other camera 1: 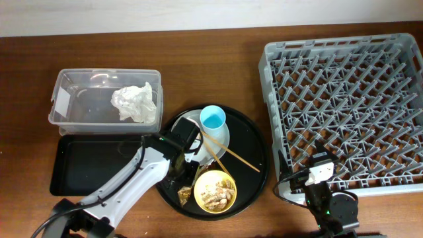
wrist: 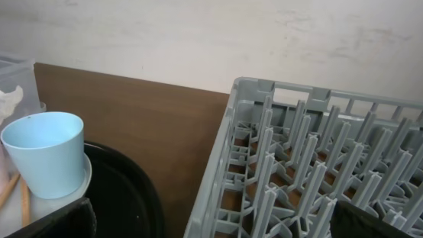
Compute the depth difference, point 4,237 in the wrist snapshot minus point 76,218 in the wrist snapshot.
The front-to-back separation from point 76,218 in the wrist snapshot back to point 4,237 in the wrist snapshot is 168 mm.
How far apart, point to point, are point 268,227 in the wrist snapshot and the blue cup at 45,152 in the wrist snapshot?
The straight-line distance between point 268,227 in the wrist snapshot and the blue cup at 45,152 in the wrist snapshot is 246 mm.
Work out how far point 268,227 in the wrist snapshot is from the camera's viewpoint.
The image puts point 268,227 in the wrist snapshot at a depth of 273 mm.
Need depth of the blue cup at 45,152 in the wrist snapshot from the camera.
From the lens, the blue cup at 45,152 in the wrist snapshot is about 243 mm away.
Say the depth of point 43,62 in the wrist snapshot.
Point 43,62 in the wrist snapshot is at a depth of 726 mm.
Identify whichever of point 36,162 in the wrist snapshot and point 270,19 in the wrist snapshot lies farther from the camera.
Comparing how far point 36,162 in the wrist snapshot and point 270,19 in the wrist snapshot are from the camera, the farther is point 270,19 in the wrist snapshot.
